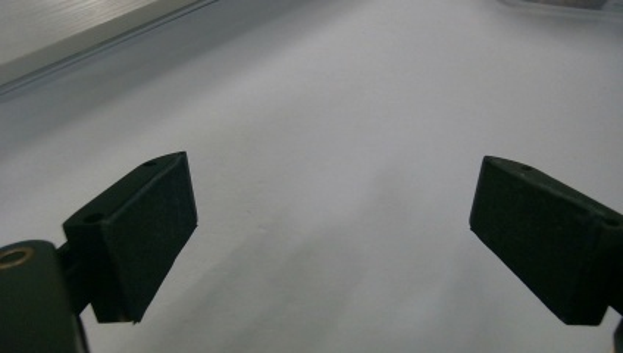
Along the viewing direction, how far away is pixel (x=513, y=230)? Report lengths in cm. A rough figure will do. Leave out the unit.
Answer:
8
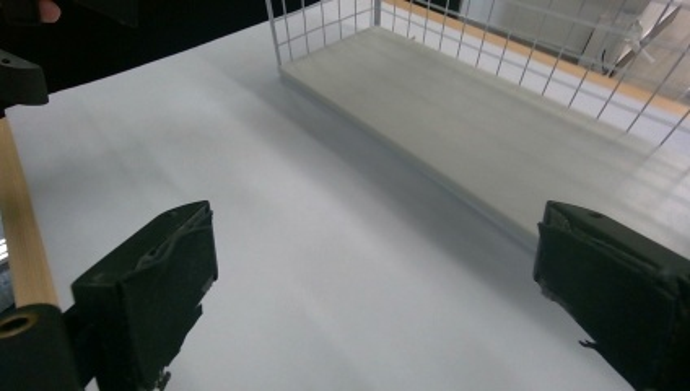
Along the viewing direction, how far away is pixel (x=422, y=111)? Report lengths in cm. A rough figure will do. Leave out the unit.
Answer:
33
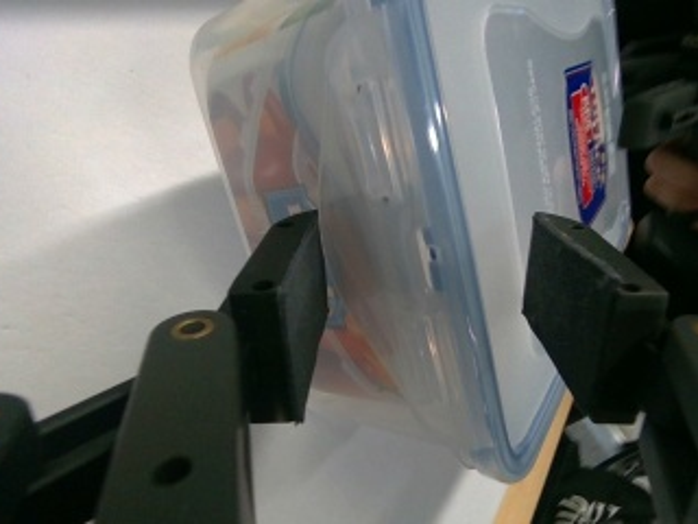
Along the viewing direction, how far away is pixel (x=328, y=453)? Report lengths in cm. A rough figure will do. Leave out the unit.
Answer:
14
